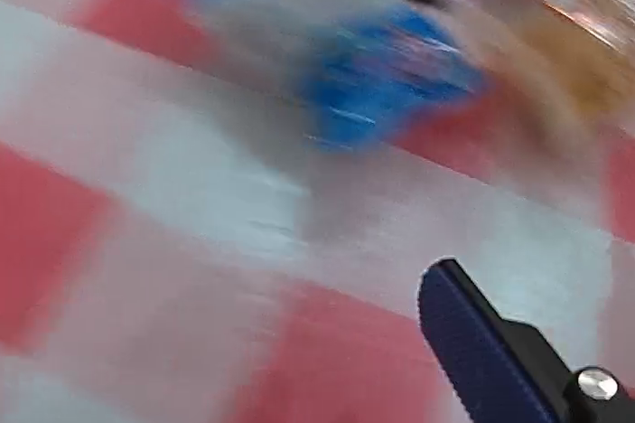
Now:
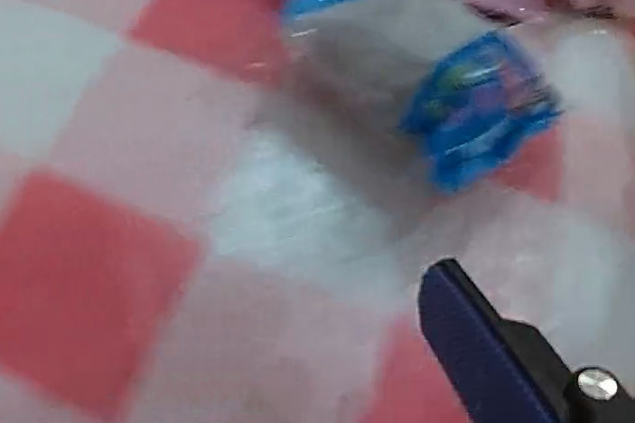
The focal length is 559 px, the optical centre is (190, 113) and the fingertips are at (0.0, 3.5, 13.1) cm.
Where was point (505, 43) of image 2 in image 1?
[421, 18]
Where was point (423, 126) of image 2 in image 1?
[328, 97]
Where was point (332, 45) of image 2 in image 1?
[254, 27]
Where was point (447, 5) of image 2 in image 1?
out of view
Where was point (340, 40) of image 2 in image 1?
[261, 22]
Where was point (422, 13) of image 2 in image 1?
out of view
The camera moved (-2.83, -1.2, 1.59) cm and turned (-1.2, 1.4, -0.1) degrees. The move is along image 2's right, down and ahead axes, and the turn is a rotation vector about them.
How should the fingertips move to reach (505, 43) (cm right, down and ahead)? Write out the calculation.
In image 1: (421, 18)
Lens distortion: too large to triangulate
Depth by eye ≈ 16.1 cm
Right of the camera ≈ 10.3 cm
Down from the camera ≈ -2.3 cm
Offset = (right, down, depth) - fingertips = (10.3, -2.3, 16.1) - (0.0, 3.5, 13.1) = (10.3, -5.8, 3.0) cm
Between the fingers? no
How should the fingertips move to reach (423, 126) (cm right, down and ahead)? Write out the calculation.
In image 1: (328, 97)
Lens distortion: too large to triangulate
Depth by eye ≈ 14.6 cm
Right of the camera ≈ 6.5 cm
Down from the camera ≈ 0.4 cm
Offset = (right, down, depth) - fingertips = (6.5, 0.4, 14.6) - (0.0, 3.5, 13.1) = (6.5, -3.1, 1.5) cm
Between the fingers? no
